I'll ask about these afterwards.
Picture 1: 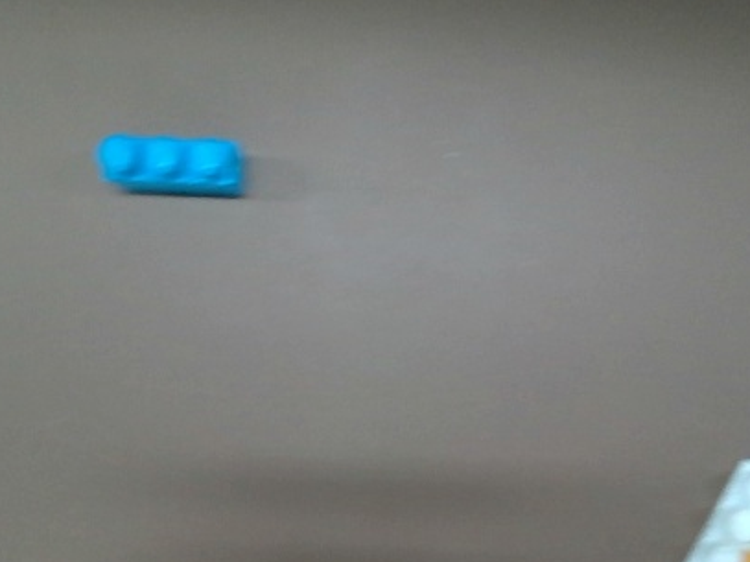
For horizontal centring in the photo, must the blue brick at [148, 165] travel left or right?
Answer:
right
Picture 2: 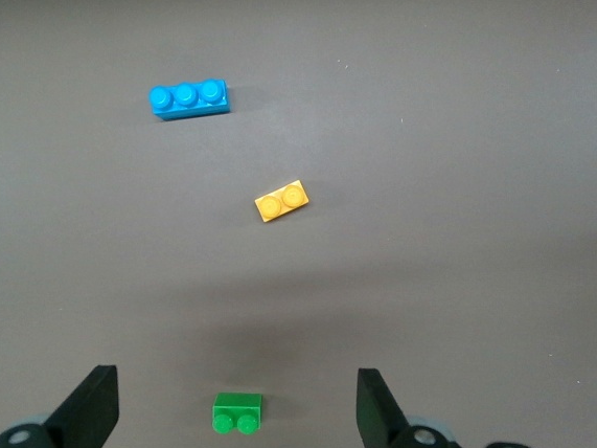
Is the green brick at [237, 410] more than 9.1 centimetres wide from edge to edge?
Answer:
nope
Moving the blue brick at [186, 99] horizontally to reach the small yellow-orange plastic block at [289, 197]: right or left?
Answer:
right
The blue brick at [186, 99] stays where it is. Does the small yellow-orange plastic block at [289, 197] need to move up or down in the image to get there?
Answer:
up
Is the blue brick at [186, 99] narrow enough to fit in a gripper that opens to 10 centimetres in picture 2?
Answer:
yep
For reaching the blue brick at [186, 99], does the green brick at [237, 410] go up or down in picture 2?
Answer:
up
